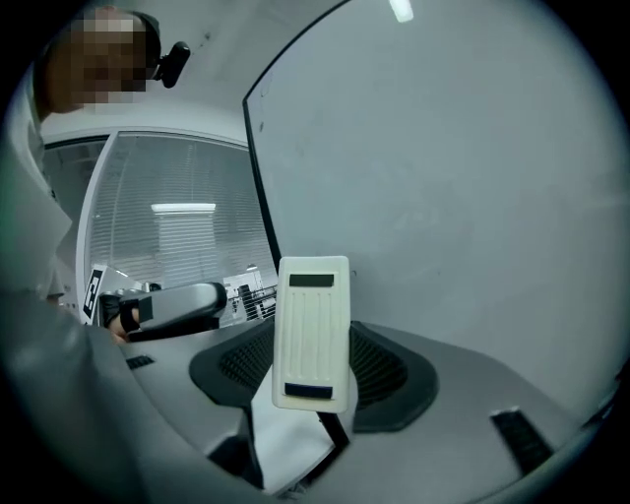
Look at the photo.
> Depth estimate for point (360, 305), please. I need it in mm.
I'd say 152 mm.
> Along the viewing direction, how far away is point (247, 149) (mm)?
1084 mm, roughly.
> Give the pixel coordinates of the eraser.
(313, 315)
